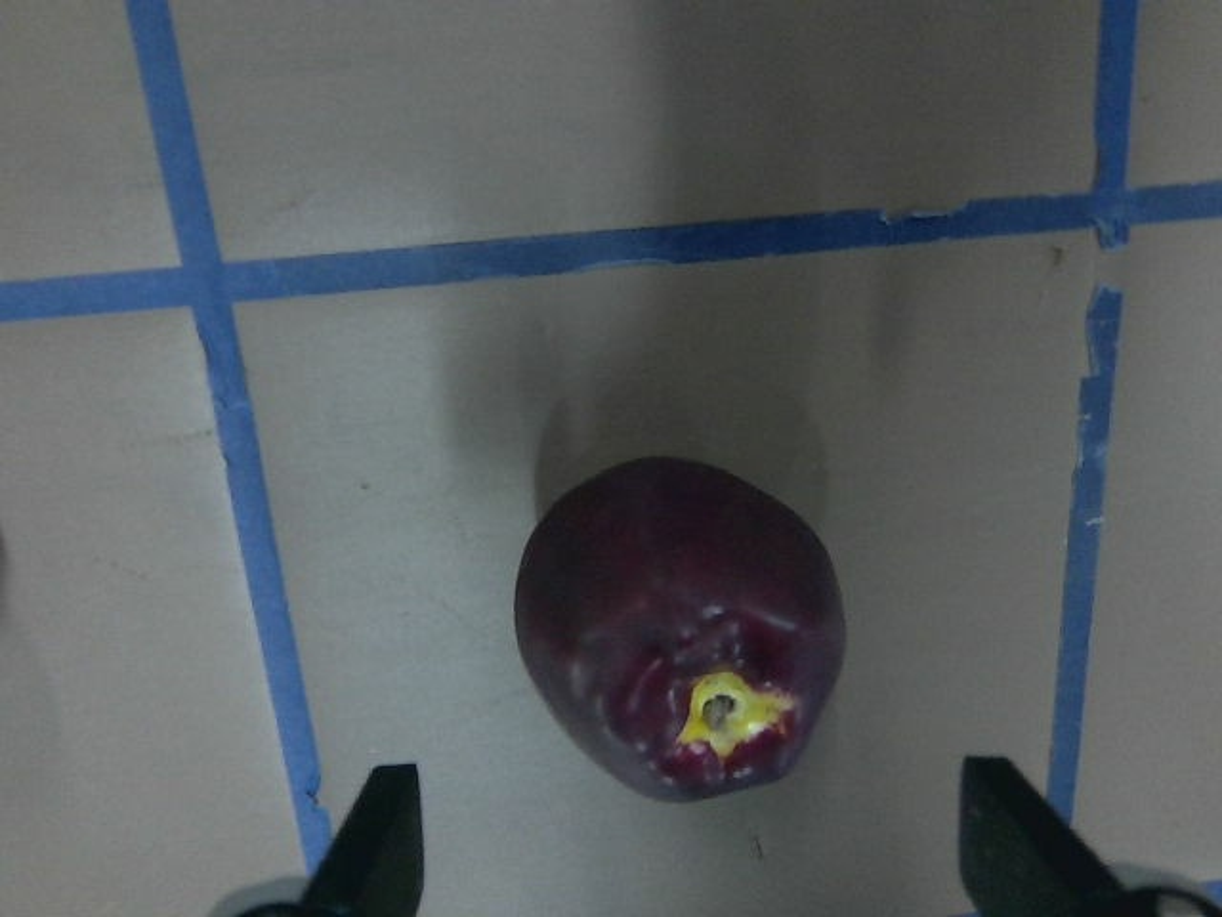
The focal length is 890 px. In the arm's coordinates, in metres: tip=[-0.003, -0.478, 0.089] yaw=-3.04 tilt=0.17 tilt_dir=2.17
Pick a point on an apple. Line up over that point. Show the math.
Apple: at (680, 619)
Spot straight below the gripper: (667, 712)
Offset right in the picture: about 0.003 m
Offset up in the picture: about 0.019 m
Picture right, in the arm's axes = (cos(yaw), sin(yaw)) = (cos(-3.04), sin(-3.04)) = (-0.995, -0.101)
Picture up, in the arm's axes = (-sin(yaw), cos(yaw)) = (0.101, -0.995)
Move = offset right * picture right + offset up * picture up = 0.003 * (-0.995, -0.101) + 0.019 * (0.101, -0.995) = (-0.001, -0.019) m
Target = tip + move = (-0.003, -0.478) + (-0.001, -0.019) = (-0.004, -0.497) m
Distance to move = sqrt((-0.001)^2 + (-0.019)^2) = 0.019 m
Lined up to begin with (within 0.02 m)? 0.019 < 0.02, so yes
